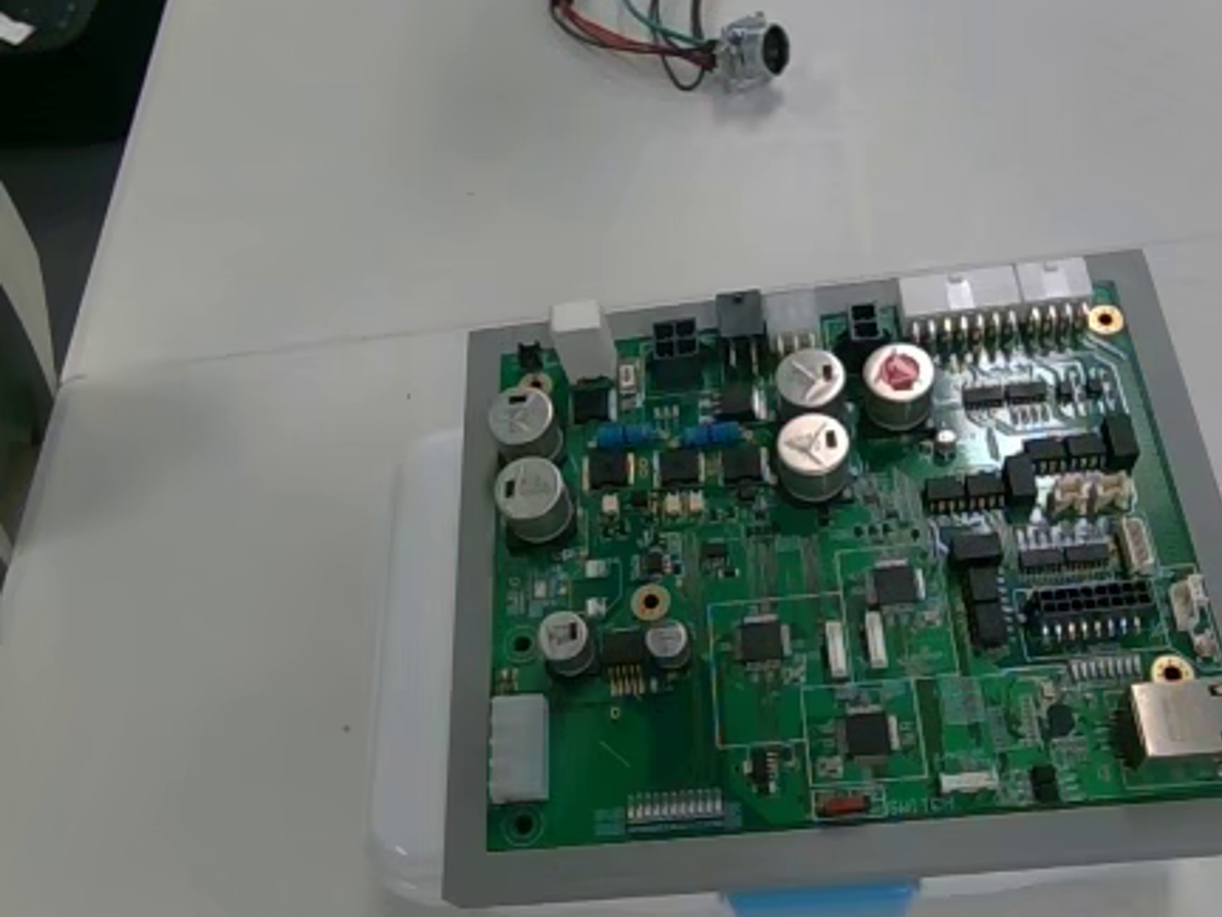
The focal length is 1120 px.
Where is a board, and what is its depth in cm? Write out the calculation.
Pixel: (864, 652)
Edges: (493, 585), (1193, 545)
Span in the image = √((1193 − 493)² + (585 − 545)²) = 701 px
Physical span ≈ 17.0 cm
Distance = focal length × physical span / span in the image = 1120 × 17.0 / 701 = 27.2 cm
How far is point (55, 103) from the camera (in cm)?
171.2
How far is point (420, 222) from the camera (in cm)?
55.2
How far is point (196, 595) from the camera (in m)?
0.46
